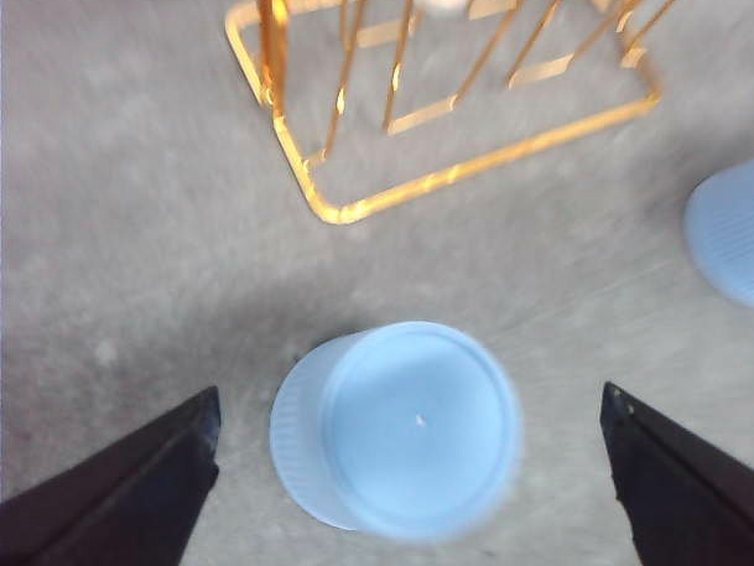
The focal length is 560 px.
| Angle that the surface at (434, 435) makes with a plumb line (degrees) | 88° |
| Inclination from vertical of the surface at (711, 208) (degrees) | 11° |
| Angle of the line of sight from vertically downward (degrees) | 18° |
